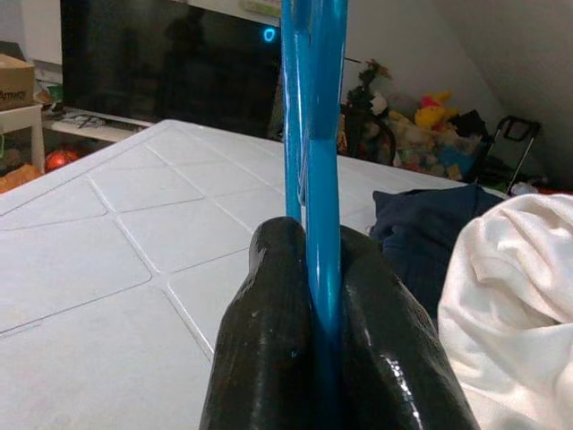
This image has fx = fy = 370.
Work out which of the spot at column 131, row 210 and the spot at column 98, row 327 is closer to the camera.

the spot at column 98, row 327

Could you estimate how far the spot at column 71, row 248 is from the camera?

around 10.3 inches

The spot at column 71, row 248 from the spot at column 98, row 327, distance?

around 3.4 inches

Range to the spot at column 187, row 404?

around 6.9 inches

